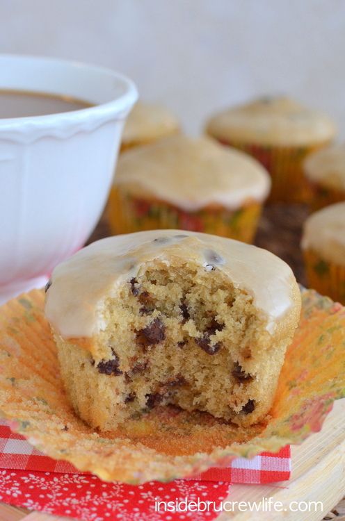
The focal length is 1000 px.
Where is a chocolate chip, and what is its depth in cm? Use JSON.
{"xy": [151, 333], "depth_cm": 27.7}
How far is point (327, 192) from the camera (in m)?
0.49
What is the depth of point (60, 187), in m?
0.31
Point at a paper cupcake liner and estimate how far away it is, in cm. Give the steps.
Location: (180, 218)
Opposite edges: (108, 211), (257, 224)
Apparent span = sqrt((257 - 108)**2 + (224 - 211)**2) = 150 px
Physical span ~ 6.7 cm
Distance from the camera = focal length * physical span / apparent span = 1000 * 6.7 / 150 = 44.7 cm
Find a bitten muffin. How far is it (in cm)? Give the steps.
Location: (172, 326)
Opposite edges: (53, 328), (295, 324)
Apparent span = sqrt((295 - 53)**2 + (328 - 324)**2) = 242 px
Physical span ~ 6.7 cm
Distance from the camera = focal length * physical span / apparent span = 1000 * 6.7 / 242 = 27.7 cm
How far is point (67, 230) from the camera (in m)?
0.32
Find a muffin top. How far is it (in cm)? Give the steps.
Location: (164, 246)
Opposite edges: (49, 286), (289, 267)
Apparent span = sqrt((289 - 49)**2 + (286 - 267)**2) = 241 px
Physical span ~ 6.6 cm
Distance from the camera = focal length * physical span / apparent span = 1000 * 6.6 / 241 = 27.4 cm
